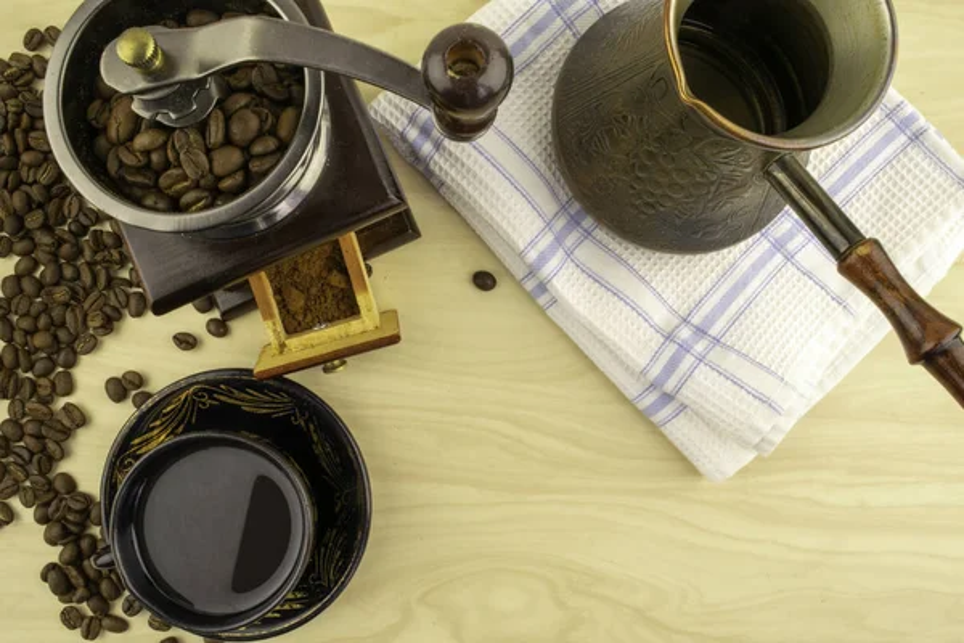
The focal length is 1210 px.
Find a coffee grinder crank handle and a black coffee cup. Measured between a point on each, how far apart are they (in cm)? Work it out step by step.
Coffee grinder crank handle: pixel (259, 39), depth ≈ 33.3 cm
Black coffee cup: pixel (211, 531), depth ≈ 45.9 cm
Gap across the image ≈ 16.3 cm
Depth gap = 45.9 - 33.3 = 12.6 cm
Straight-line distance = √(gap across the image² + depth gap²) = √(16.3² + 12.6²) = 20.6 cm
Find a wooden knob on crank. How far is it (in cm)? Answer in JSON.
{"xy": [466, 79], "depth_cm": 33.0}
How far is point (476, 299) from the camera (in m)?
0.506
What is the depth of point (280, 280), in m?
0.455
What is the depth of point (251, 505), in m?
0.464
